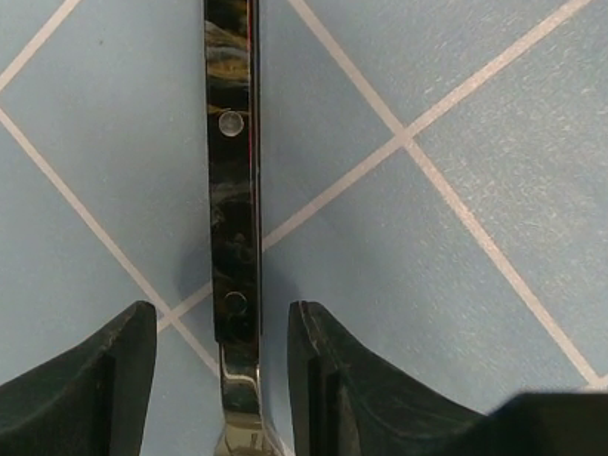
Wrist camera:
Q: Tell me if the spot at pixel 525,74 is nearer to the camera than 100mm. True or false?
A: False
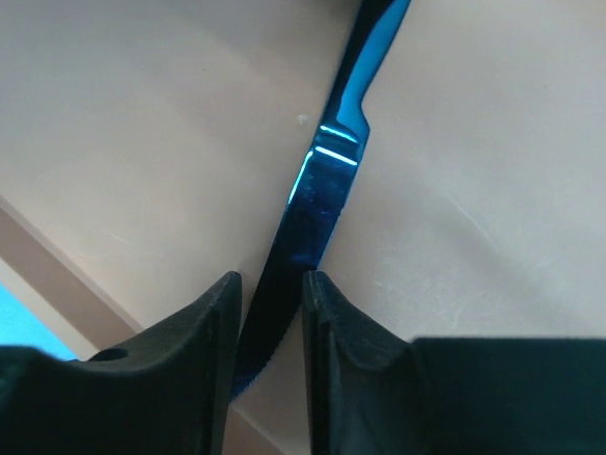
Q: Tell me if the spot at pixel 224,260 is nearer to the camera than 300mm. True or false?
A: True
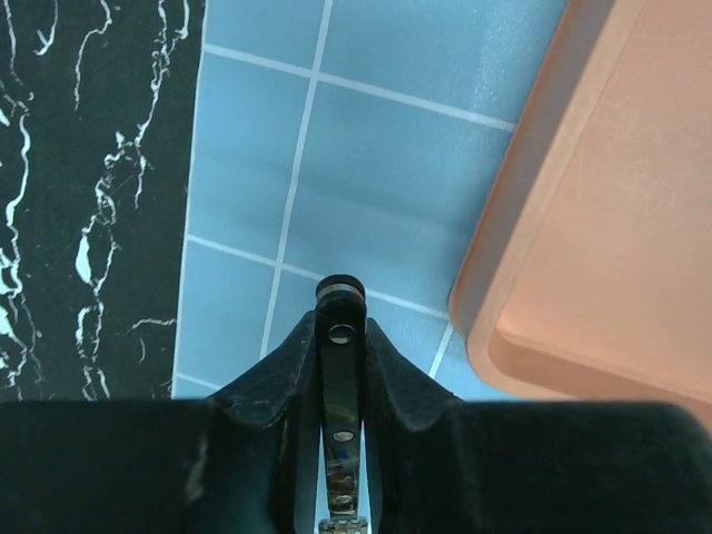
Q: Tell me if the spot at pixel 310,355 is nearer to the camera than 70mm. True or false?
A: False
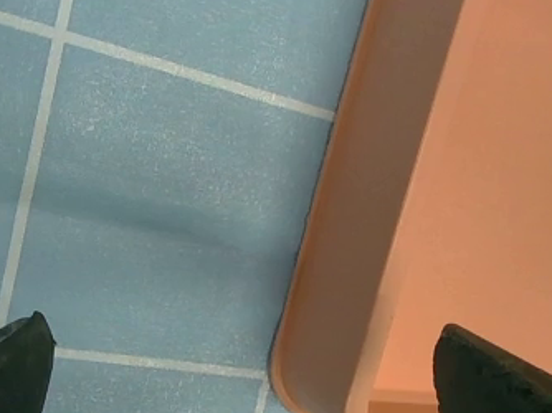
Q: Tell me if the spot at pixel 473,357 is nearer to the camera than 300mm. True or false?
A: True
